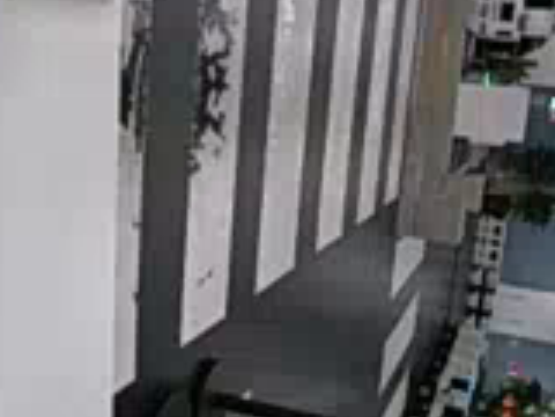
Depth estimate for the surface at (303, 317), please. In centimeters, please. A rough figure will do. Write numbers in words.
Four hundred nineteen centimetres.
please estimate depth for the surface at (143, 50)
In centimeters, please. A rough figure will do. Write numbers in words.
Two hundred fourteen centimetres.
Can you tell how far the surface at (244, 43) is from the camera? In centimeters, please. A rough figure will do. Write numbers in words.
Two hundred eighty-three centimetres.
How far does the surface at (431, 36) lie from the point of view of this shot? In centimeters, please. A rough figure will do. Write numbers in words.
Six hundred seventy centimetres.
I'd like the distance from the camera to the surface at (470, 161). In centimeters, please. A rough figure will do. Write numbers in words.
Nine hundred seventy-one centimetres.
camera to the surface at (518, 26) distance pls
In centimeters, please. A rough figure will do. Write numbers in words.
Eight hundred seventy-five centimetres.
